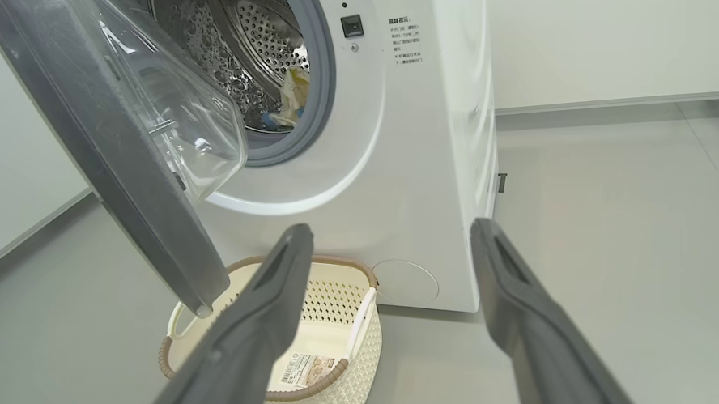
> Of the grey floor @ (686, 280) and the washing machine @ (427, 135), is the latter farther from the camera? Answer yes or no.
No.
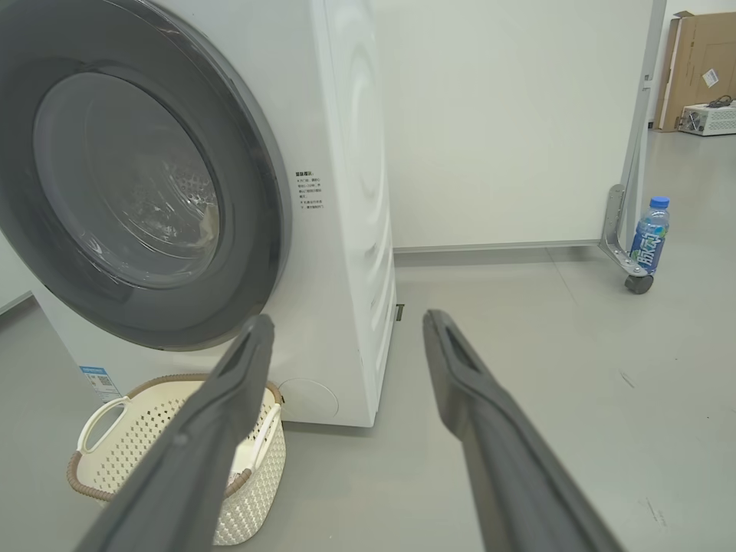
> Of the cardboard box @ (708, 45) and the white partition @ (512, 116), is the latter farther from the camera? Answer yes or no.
No.
